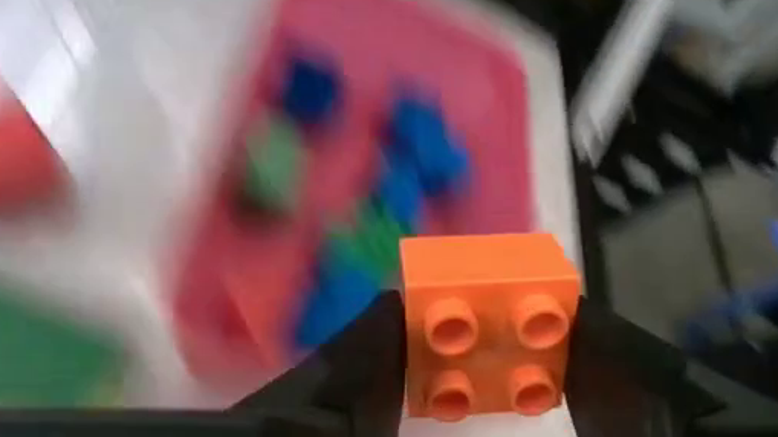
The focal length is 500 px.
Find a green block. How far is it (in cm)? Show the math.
Location: (272, 150)
Edges: (269, 208), (278, 117)
Apparent span = √((278 - 269)² + (208 - 117)²) = 91 px
Real span ≈ 3.9 cm
Distance from the camera = focal length · real span / apparent span = 500 · 3.9 / 91 = 21.4 cm
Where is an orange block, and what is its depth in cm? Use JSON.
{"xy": [489, 283], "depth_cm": 8.7}
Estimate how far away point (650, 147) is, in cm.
49.8
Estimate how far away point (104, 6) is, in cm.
22.6
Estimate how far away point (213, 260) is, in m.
0.20
